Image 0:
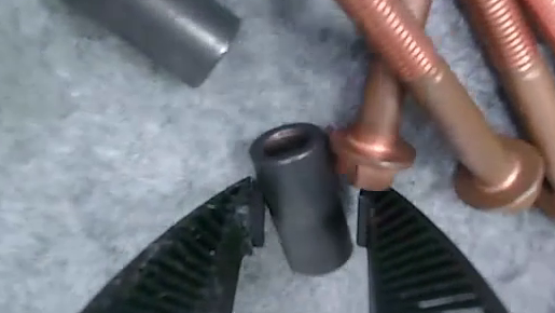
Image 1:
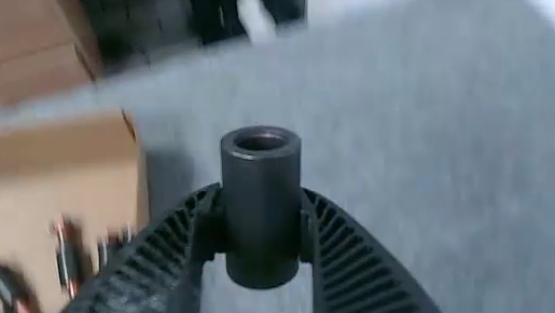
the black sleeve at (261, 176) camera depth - 12 cm
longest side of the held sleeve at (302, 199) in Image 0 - 4 cm
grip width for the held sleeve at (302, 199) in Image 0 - 2 cm
